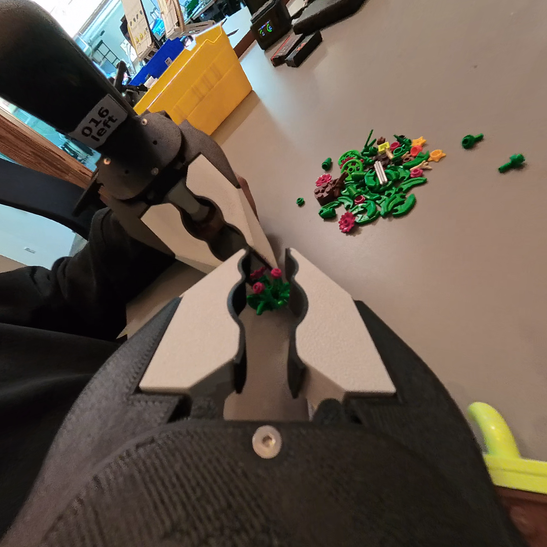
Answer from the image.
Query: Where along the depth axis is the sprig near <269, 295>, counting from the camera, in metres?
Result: ~0.160 metres
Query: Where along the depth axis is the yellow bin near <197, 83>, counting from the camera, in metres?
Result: ~0.415 metres
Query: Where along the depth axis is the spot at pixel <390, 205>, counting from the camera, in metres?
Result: ~0.172 metres
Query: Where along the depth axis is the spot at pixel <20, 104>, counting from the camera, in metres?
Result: ~0.119 metres
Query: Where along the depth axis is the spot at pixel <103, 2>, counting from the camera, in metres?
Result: ~4.251 metres
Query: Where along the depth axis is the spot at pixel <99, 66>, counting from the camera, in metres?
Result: ~4.246 metres
